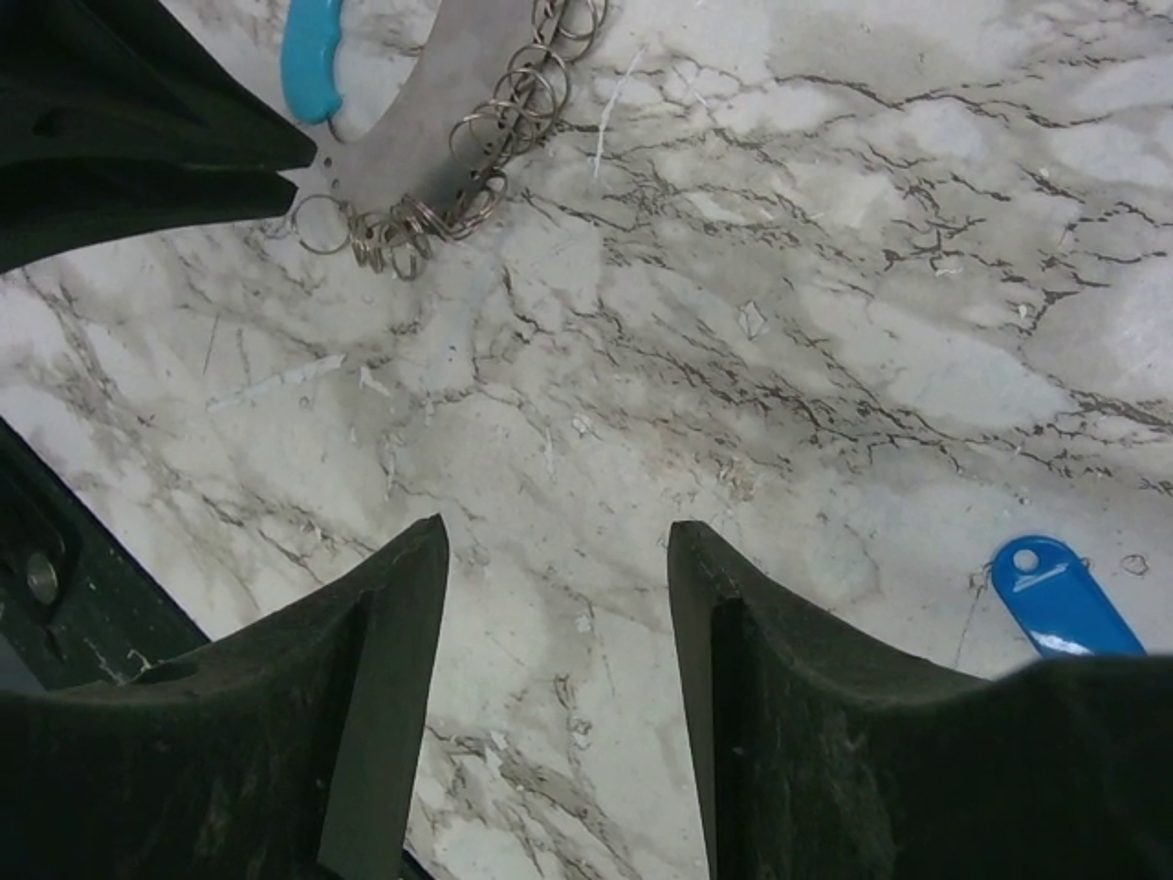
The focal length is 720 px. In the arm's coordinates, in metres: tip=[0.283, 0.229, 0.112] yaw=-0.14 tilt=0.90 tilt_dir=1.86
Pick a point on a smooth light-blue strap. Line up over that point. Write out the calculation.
Smooth light-blue strap: at (312, 41)
Where the gripper would land: (703, 473)
Error right in the image ≈ -0.158 m
Error up in the image ≈ 0.167 m
Image right, in the arm's axes = (cos(yaw), sin(yaw)) = (cos(-0.14), sin(-0.14)) = (0.990, -0.140)
Image up, in the arm's axes = (-sin(yaw), cos(yaw)) = (0.140, 0.990)
Move = error right × image right + error up × image up = -0.158 × (0.990, -0.140) + 0.167 × (0.140, 0.990) = (-0.133, 0.187) m
New position = tip + move = (0.283, 0.229) + (-0.133, 0.187) = (0.150, 0.416) m
Distance to move = √((-0.133)² + 0.187²) = 0.229 m
Lined up before the move (within 0.02 m)? 0.229 ≥ 0.02, so no
